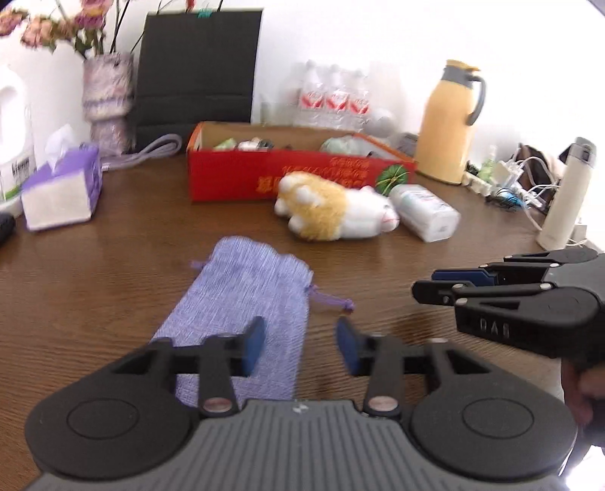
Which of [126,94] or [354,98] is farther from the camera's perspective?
[354,98]

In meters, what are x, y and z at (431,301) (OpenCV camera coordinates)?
(0.101, 0.037, 0.200)

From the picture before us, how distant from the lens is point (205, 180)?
318 millimetres

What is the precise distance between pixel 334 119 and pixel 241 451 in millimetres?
698

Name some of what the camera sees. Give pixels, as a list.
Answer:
- cord (329, 300)

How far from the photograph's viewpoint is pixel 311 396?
0.15 meters

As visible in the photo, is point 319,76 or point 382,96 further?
point 382,96

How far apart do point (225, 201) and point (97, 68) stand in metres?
0.44

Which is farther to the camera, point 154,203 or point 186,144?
point 186,144

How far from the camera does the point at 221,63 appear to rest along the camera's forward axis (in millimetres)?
452

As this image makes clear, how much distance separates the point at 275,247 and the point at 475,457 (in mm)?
249

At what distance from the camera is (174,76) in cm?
44.2

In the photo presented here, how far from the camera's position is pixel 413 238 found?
32.8 centimetres

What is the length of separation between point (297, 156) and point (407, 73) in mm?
578

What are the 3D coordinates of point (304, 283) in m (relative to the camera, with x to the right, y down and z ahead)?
(0.003, 0.023, 0.216)

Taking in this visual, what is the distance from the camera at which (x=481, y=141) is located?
803mm

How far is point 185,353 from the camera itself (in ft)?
0.28

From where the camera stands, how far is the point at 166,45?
0.40m
